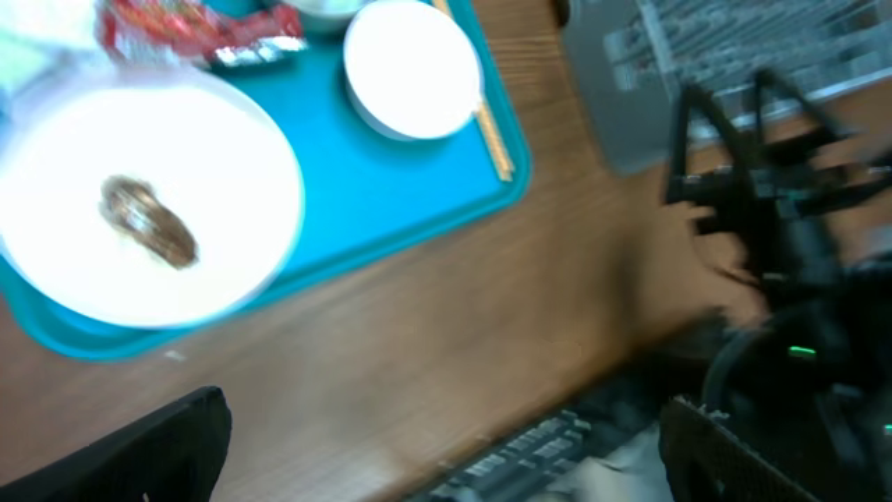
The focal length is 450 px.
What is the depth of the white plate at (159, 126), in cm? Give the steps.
Physical size: about 17.9 cm
Edge pixels: (151, 70), (151, 326)
Size in pixels = 326 - 70 = 256 px
Distance from the camera = focal length * physical size / size in pixels = 450 * 17.9 / 256 = 31.5 cm
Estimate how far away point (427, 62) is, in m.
0.385
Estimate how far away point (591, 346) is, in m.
0.470
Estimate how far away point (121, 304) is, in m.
0.298
